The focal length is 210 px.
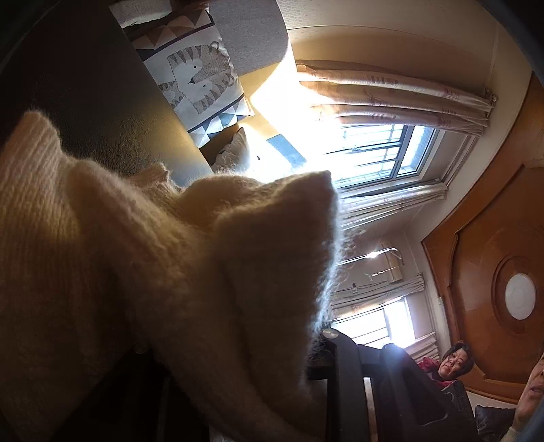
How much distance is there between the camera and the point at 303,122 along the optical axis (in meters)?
0.982

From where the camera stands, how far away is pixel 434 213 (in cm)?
233.8

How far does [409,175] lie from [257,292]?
8.968 ft

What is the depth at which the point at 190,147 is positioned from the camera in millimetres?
306

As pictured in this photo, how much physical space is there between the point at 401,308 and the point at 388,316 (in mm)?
282

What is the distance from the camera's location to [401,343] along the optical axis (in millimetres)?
2793

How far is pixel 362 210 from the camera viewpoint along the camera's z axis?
206.8cm

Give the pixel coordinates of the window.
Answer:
(374, 153)

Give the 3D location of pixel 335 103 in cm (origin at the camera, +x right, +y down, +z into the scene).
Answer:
(37.8, -75.2, 94.8)

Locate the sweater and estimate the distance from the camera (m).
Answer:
(153, 272), 0.067 m

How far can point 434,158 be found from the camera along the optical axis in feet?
5.302

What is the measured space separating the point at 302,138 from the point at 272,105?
314 mm

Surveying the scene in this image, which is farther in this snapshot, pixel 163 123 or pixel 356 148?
pixel 356 148

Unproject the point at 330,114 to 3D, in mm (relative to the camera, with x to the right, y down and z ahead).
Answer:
(359, -706, 1007)

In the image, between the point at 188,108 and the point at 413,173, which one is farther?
the point at 413,173

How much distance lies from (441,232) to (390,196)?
49.03 inches

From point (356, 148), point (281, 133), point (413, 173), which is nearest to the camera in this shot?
point (281, 133)

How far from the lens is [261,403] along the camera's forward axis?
0.061 m

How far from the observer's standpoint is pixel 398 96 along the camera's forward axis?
2.860 ft
